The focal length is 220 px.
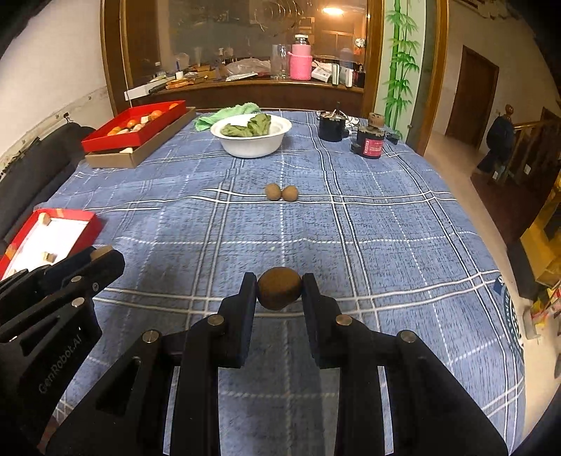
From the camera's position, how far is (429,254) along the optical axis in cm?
21.5

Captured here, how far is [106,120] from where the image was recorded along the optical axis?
1068 millimetres

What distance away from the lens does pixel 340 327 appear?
6.9cm

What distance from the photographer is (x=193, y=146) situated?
0.424 meters

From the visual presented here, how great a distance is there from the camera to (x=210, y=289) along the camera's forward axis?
0.194 m

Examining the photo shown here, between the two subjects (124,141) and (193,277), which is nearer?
(193,277)

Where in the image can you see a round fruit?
[279, 288]

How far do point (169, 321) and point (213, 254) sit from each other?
3.42 inches

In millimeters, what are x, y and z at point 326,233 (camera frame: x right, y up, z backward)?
(57, -6, -247)

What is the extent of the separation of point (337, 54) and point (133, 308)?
1022 mm

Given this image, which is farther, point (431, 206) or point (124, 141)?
point (124, 141)

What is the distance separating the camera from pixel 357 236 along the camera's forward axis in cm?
24.2

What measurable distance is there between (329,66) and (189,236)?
33.16 inches

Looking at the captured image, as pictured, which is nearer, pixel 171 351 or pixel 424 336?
pixel 171 351

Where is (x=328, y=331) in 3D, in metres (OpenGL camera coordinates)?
(0.018, -0.037, -0.070)

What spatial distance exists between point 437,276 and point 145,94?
1.239 m

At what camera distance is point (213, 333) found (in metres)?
0.068

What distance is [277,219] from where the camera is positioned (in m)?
0.263
